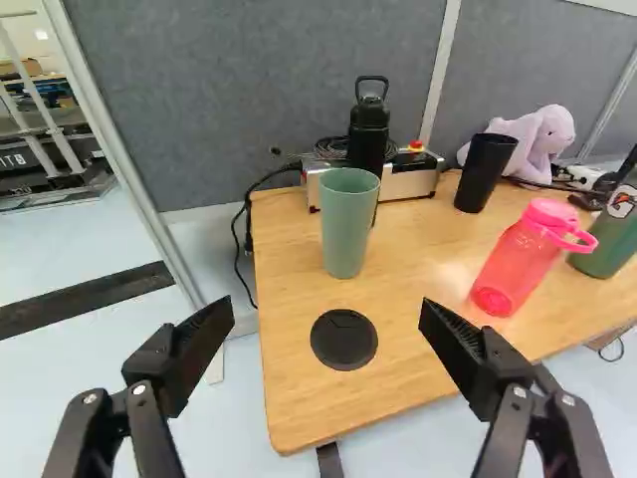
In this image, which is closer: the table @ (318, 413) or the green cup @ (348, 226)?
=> table
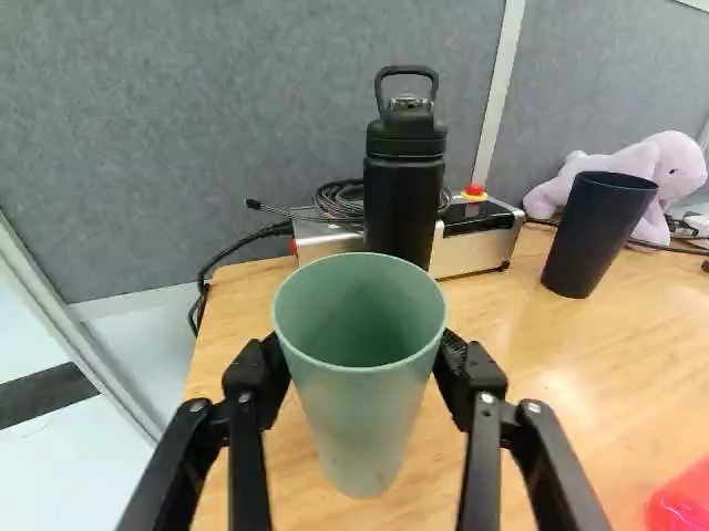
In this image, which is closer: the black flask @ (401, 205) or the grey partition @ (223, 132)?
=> black flask
